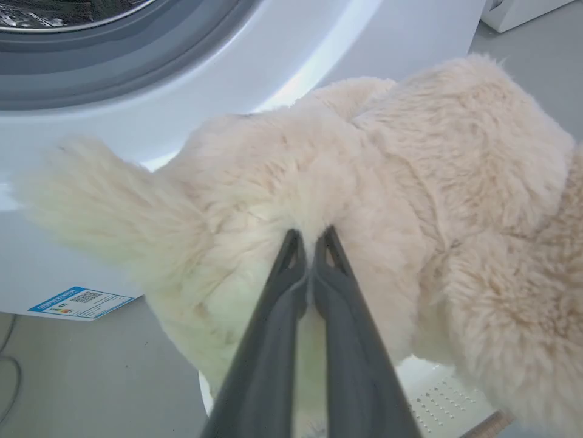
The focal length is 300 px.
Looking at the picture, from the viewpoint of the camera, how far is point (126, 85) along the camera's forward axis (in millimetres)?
224

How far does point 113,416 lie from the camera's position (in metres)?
0.442

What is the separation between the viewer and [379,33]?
0.766ft

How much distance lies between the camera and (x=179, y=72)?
23.0cm

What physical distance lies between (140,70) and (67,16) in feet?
0.289

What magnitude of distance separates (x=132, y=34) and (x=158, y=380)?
44.1 cm

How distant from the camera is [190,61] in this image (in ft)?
0.742

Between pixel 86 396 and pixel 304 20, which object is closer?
pixel 304 20

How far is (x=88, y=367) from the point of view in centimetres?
47.7

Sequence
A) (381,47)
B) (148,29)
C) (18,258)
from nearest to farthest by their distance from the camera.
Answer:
1. (148,29)
2. (381,47)
3. (18,258)

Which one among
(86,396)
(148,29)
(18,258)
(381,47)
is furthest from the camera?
(86,396)

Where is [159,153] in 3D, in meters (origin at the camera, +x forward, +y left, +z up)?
(0.278, 0.120, 0.059)

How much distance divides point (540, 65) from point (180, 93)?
665 mm

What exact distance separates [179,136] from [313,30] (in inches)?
5.88

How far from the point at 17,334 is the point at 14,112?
1.616ft

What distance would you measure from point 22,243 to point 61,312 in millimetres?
199

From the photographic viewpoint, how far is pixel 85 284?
0.402 metres

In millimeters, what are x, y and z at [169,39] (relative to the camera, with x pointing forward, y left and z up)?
(207, 85, 124)

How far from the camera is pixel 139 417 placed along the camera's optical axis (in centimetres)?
43.3

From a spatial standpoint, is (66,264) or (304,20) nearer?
(304,20)

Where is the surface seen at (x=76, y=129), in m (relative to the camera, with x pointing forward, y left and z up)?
(0.240, 0.168, 0.070)

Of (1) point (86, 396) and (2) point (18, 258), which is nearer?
(2) point (18, 258)

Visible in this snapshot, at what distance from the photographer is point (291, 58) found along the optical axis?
0.816 feet
